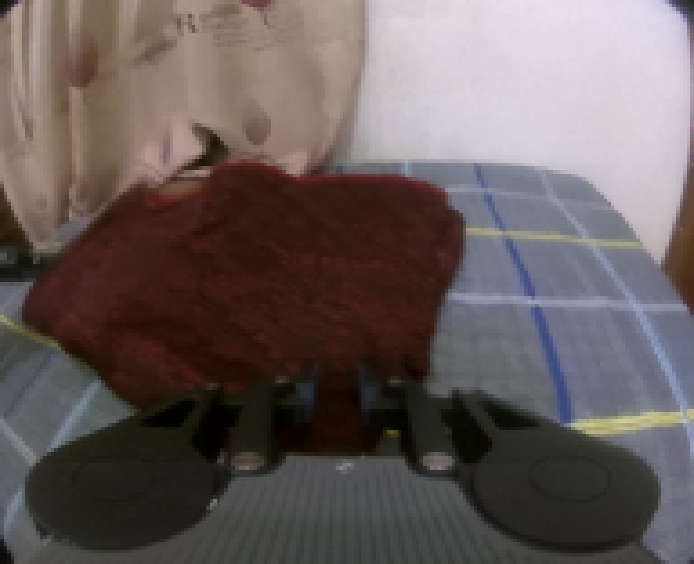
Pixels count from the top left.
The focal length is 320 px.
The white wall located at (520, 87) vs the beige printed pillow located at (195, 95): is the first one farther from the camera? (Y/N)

N

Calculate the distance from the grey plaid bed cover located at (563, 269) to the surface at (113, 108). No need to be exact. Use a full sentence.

Taking depth into account, the grey plaid bed cover located at (563, 269) and the surface at (113, 108) are 82 centimetres apart.

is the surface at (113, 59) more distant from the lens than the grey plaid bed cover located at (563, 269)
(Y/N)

Y

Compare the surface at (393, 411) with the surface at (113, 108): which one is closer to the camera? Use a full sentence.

In the depth comparison of the surface at (393, 411) and the surface at (113, 108), the closer one is the surface at (393, 411).

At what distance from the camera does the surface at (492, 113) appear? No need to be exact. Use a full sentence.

Relative to the camera, the surface at (492, 113) sits at a depth of 40 centimetres.

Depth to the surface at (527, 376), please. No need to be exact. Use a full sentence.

The z-distance from the camera to the surface at (527, 376) is 17 centimetres.

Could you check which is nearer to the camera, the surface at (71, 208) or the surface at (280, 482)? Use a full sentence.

Comparing the surface at (71, 208) with the surface at (280, 482), the nearer to the camera is the surface at (280, 482).

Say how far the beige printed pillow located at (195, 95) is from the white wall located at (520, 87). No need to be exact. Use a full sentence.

Between the beige printed pillow located at (195, 95) and the white wall located at (520, 87), the distance is 51 centimetres.

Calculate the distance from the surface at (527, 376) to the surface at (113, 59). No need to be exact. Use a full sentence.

Measured in 3D, the distance from the surface at (527, 376) to the surface at (113, 59) is 85 centimetres.

